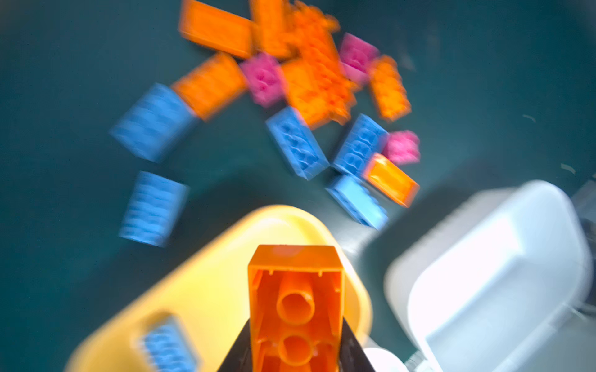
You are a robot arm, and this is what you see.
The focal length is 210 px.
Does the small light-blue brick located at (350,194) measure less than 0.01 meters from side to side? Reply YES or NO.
NO
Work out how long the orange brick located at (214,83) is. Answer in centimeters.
6.5 centimeters
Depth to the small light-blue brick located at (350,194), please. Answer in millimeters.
234 millimeters
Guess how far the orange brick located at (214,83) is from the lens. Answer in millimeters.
219 millimeters
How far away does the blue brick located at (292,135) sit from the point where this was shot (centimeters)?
22.9 centimeters
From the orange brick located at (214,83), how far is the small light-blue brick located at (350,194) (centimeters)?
18.3 centimeters
